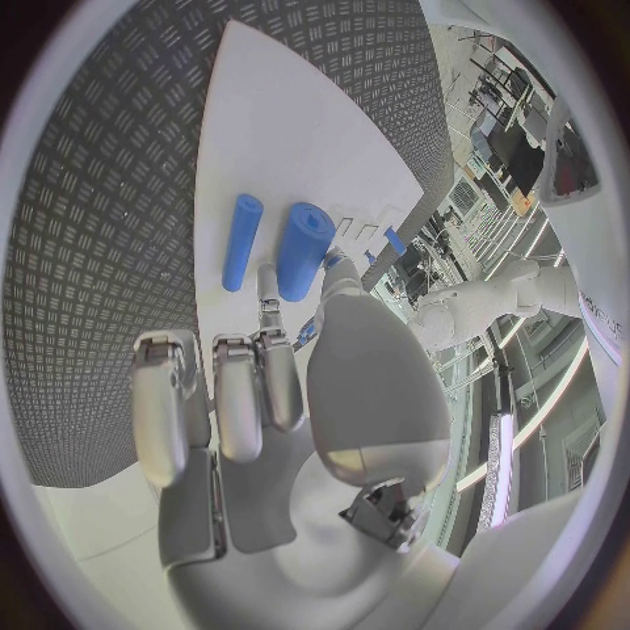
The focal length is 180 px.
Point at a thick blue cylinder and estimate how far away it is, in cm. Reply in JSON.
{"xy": [303, 248], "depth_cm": 11.2}
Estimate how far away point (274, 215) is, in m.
0.112
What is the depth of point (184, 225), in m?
0.074
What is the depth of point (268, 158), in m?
0.079
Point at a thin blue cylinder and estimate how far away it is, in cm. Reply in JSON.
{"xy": [242, 240], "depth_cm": 8.6}
